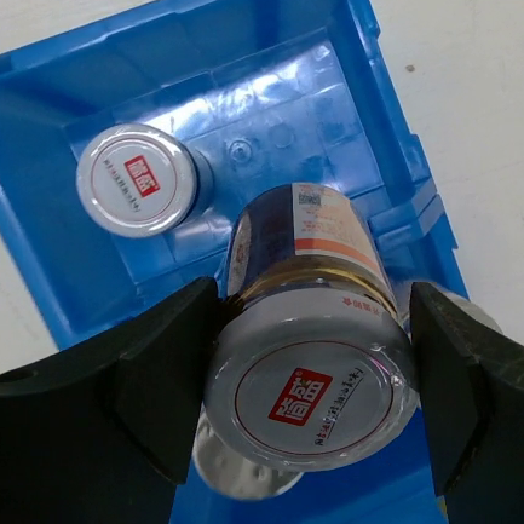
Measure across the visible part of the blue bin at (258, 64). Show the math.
Actual size: about 23.7 cm
Opposite edges: (12, 252), (402, 114)
Size in the image = sqrt((402 - 12)^2 + (252 - 114)^2) = 414 px
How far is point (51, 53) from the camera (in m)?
0.23
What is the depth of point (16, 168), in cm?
24.7
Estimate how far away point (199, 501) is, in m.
0.31
